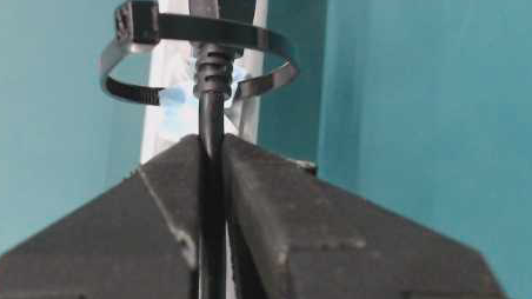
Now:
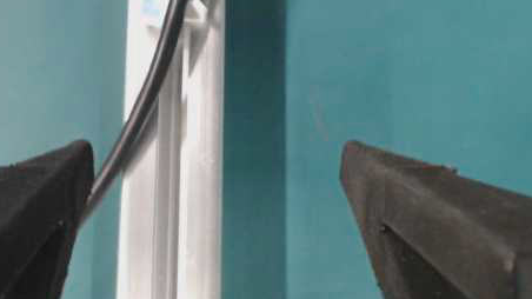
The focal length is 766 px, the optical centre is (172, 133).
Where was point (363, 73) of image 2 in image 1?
[402, 200]
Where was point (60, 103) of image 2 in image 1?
[56, 208]
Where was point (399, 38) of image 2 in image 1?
[446, 163]
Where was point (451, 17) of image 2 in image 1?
[505, 143]
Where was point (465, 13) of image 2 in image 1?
[521, 140]
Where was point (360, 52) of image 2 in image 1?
[401, 175]
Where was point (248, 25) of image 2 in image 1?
[277, 134]
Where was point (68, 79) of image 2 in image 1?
[67, 181]
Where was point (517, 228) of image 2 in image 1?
on the gripper
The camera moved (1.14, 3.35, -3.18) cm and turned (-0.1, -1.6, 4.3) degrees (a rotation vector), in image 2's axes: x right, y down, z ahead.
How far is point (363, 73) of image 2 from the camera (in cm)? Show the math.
In image 1: (402, 200)
Lens distortion: small
Without the rotation = (402, 200) rotated by (0.1, 1.6, -4.3) degrees = (430, 181)
Parallax in y = 181 - 73 = 108 px
Pixels from centre = 181 - 133 = 48 px
Depth = (focal length × move down - pixels from centre × move ahead) / parallax = (766 × 3.35 - 48 × (-3.18)) / 108 = (2566.1 - (-152.64)) / 108 = 2718.74 / 108 = 25.2 cm
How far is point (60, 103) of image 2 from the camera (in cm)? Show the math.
In image 1: (56, 208)
Lens distortion: small
Without the rotation = (56, 208) rotated by (0.1, 1.6, -4.3) degrees = (84, 214)
Parallax in y = 214 - 103 = 111 px
Pixels from centre = 214 - 133 = 81 px
Depth = (focal length × move down - pixels from centre × move ahead) / parallax = (766 × 3.35 - 81 × (-3.18)) / 111 = (2566.1 - (-257.58)) / 111 = 2823.68 / 111 = 25.4 cm
